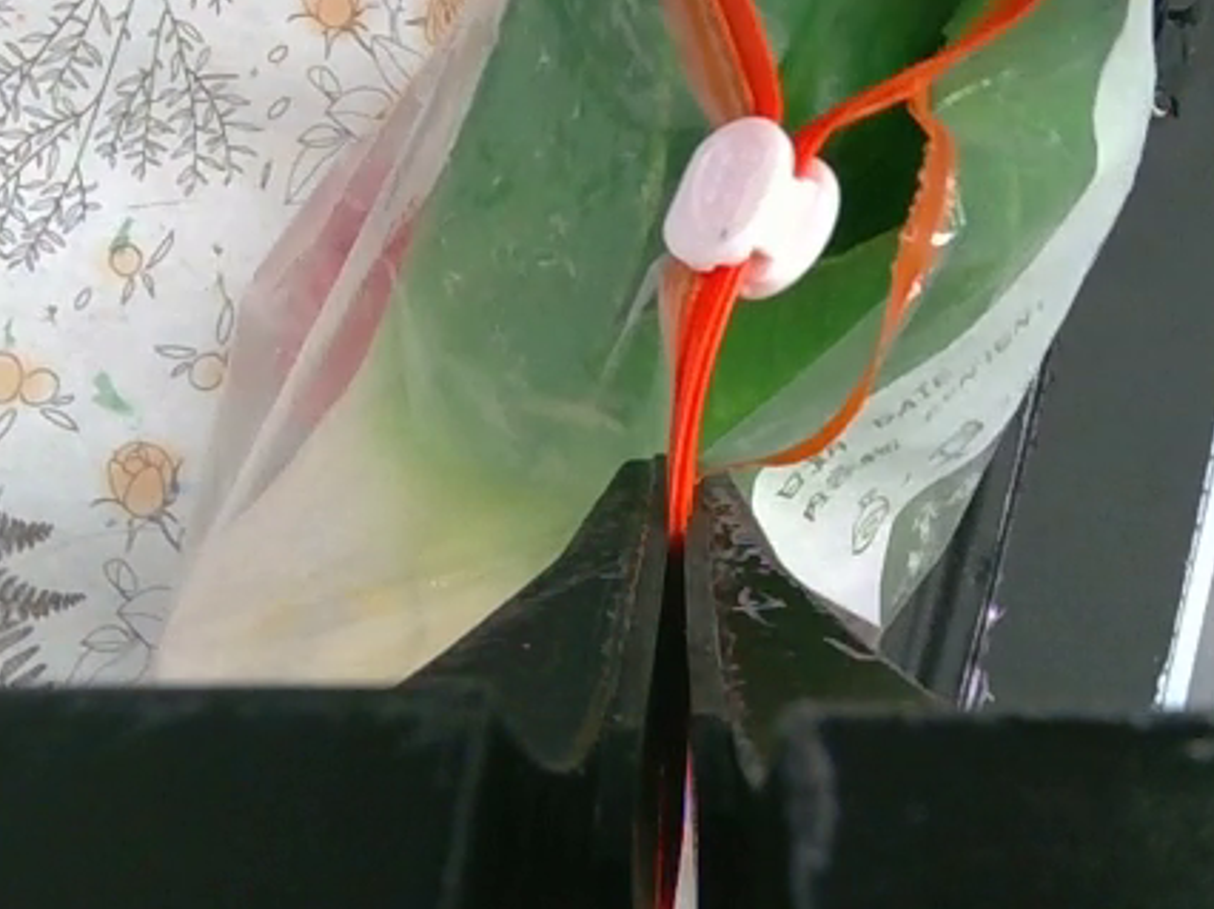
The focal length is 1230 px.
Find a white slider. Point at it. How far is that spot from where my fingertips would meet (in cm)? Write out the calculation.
Where the fingertips would meet: pixel (674, 492), depth ≈ 14.9 cm
White slider: pixel (750, 217), depth ≈ 12.7 cm
Ahead = object depth - fingertip depth = 12.7 - 14.9 = -2.2 cm
Right of the fingertips ≈ 0.8 cm
Down from the fingertips ≈ -3.1 cm
Total distance = √(ahead² + right² + down²) = √((-2.2)² + 0.8² + (-3.1)²) = 3.9 cm
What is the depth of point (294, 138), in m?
0.334
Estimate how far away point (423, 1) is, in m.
0.345
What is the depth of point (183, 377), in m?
0.321
